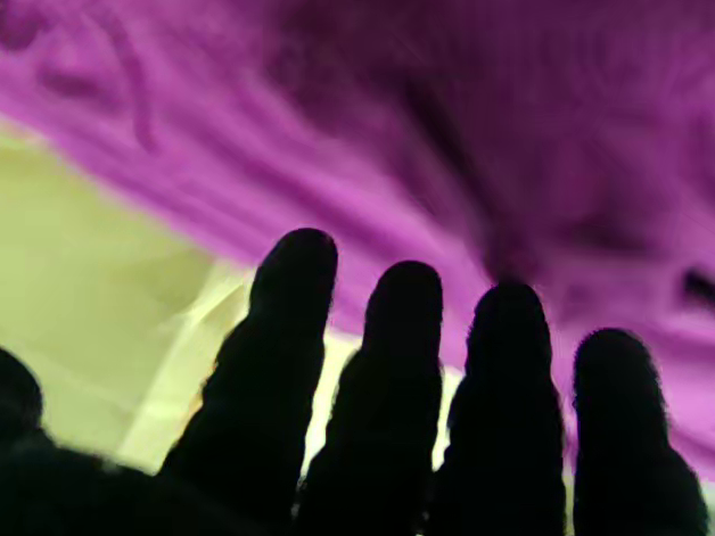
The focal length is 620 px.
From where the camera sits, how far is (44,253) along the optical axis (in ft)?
1.180

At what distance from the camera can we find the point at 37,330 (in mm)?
346

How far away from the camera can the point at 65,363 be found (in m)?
0.342

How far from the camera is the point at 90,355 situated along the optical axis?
344 millimetres

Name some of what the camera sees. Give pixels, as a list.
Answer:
- purple fabric (500, 97)

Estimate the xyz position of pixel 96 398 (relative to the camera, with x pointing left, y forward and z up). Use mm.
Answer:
(145, 337, -72)

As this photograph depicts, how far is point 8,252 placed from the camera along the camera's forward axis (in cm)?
35.8

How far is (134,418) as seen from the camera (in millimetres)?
337

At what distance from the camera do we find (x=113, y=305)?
353 millimetres

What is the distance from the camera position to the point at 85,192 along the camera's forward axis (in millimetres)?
374
